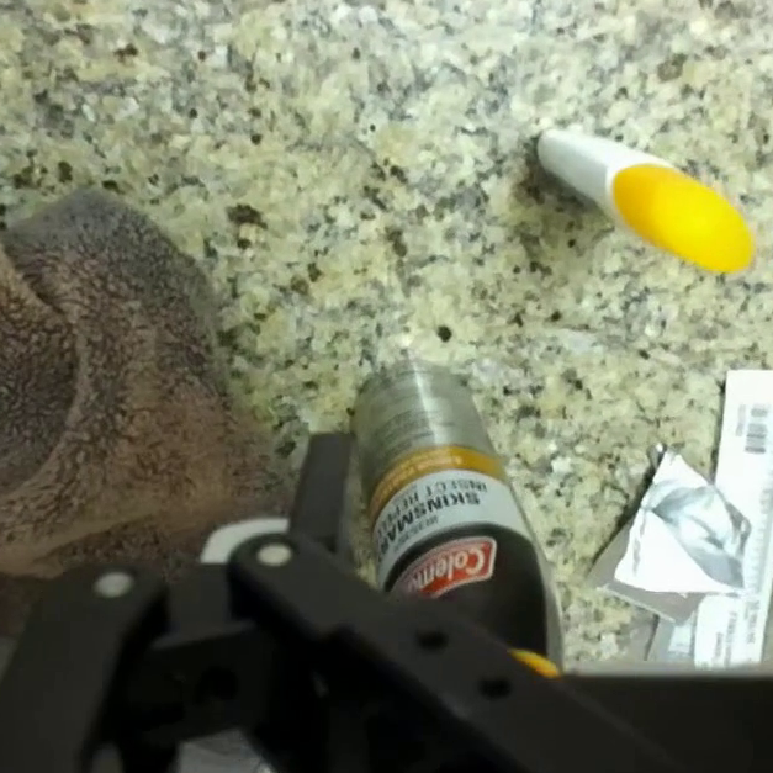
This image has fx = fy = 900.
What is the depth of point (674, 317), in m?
0.39
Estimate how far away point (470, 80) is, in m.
0.34
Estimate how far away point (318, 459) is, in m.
0.14
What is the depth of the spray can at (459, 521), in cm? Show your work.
Physical size ≈ 4.7 cm
Opposite edges: (375, 559), (516, 496)
Size in pixels = √((516 − 375)² + (559 − 496)²) = 154 px
Distance = focal length × physical size ÷ size in pixels = 900 × 4.7 ÷ 154 = 27.5 cm
